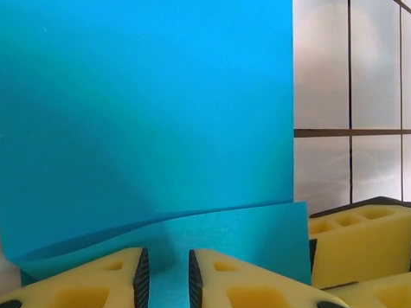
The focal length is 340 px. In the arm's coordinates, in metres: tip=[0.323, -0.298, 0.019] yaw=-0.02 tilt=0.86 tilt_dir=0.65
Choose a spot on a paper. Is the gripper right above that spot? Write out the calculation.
Paper: pixel (139, 77)
Spot straight below the gripper: (158, 260)
Gap right in the image ≈ -0.003 m
Gap up in the image ≈ 0.053 m
Image right, in the arm's axes = (cos(yaw), sin(yaw)) = (cos(-0.02), sin(-0.02)) = (1.000, -0.020)
Image up, in the arm's axes = (-sin(yaw), cos(yaw)) = (0.020, 1.000)
Move = gap right * image right + gap up * image up = -0.003 * (1.000, -0.020) + 0.053 * (0.020, 1.000) = (-0.002, 0.053) m
New position = tip + move = (0.323, -0.298) + (-0.002, 0.053) = (0.321, -0.245) m
Length of the move = sqrt((-0.002)^2 + 0.053^2) = 0.053 m
Lined up (within 0.02 m)? 0.053 >= 0.02, so no
